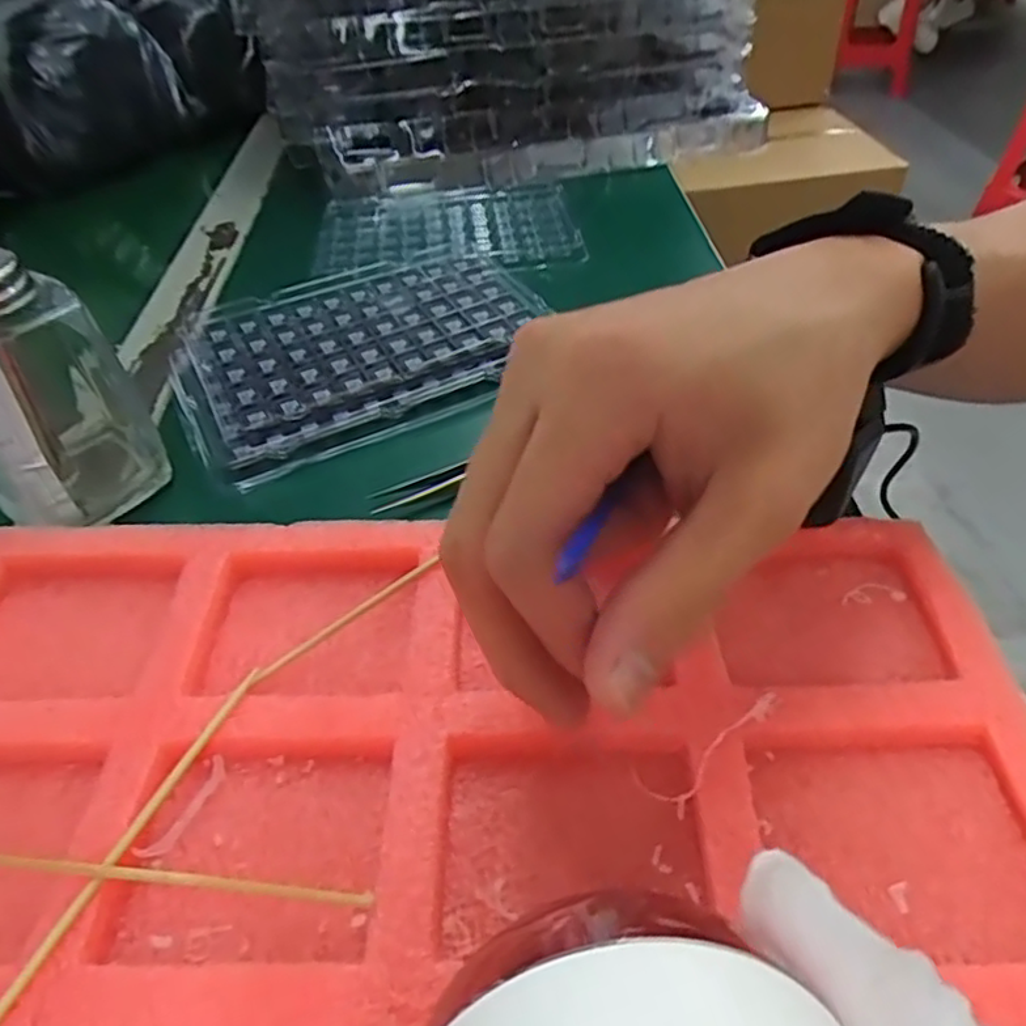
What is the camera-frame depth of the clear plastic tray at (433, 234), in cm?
48.2
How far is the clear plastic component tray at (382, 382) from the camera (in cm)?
37.9
